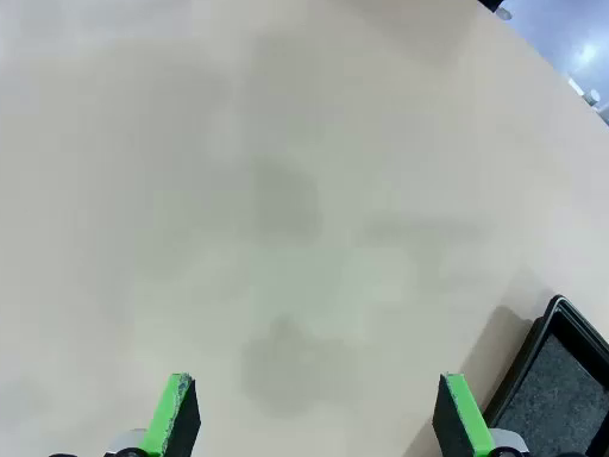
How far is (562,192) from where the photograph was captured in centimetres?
30.3

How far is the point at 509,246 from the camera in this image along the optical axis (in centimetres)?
28.3

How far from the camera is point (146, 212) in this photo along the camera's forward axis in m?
0.249

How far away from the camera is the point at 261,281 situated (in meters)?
0.251

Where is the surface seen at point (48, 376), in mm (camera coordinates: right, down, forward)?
(-157, 87, 217)

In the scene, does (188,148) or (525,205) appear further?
(525,205)

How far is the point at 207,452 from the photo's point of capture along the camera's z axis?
224 mm

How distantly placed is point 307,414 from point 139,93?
23.2 centimetres

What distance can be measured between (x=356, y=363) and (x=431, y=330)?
5.4cm

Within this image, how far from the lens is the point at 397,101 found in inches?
11.57

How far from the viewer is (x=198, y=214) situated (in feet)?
0.833

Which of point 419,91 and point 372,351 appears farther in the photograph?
point 419,91

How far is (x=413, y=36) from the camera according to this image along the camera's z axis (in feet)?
1.021

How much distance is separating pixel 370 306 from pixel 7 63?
0.319m

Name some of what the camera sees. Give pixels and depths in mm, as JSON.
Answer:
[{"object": "shallow black tray", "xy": [567, 388], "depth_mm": 254}]

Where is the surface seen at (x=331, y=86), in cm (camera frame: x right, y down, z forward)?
(1.8, -9.9, 28.8)

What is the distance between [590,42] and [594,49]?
37mm

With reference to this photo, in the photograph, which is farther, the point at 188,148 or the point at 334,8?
the point at 334,8
